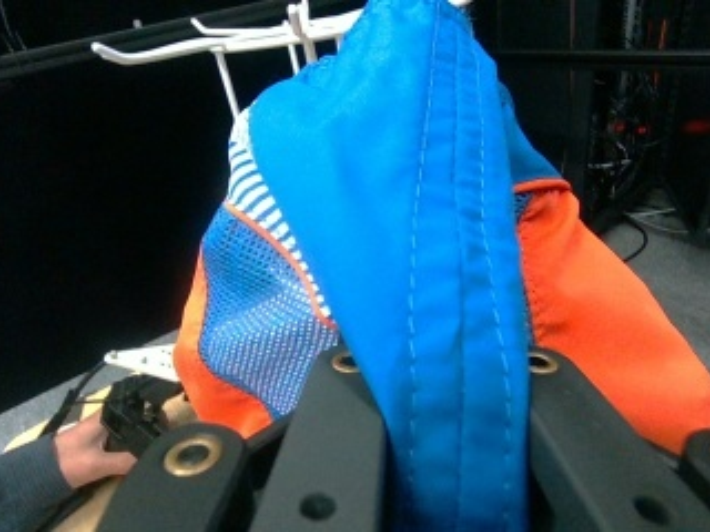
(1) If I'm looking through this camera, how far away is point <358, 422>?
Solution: about 6.5 centimeters
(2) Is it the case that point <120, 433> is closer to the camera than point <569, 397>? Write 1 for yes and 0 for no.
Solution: 0
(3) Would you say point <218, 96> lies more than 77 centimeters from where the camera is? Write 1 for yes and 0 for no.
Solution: 1
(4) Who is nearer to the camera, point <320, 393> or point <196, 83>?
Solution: point <320, 393>
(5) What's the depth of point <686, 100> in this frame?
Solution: about 166.7 centimeters
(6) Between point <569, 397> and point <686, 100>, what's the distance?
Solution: about 205.9 centimeters
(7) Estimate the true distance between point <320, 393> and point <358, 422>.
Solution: about 0.9 centimeters
